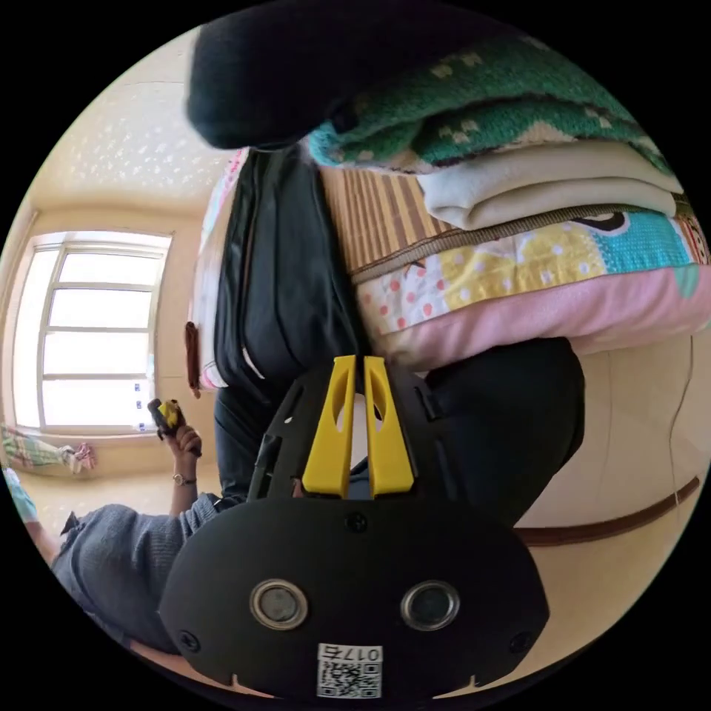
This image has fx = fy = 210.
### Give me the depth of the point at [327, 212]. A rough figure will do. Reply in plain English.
The camera is separated from the point at [327, 212] by 22 centimetres.

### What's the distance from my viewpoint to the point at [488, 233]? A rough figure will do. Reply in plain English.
The camera is separated from the point at [488, 233] by 11 centimetres.

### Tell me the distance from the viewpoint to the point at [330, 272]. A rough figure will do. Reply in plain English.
The estimated depth of the point at [330, 272] from the camera is 20 centimetres.

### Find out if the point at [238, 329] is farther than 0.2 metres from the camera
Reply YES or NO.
YES

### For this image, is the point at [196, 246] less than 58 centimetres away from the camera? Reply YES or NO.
NO

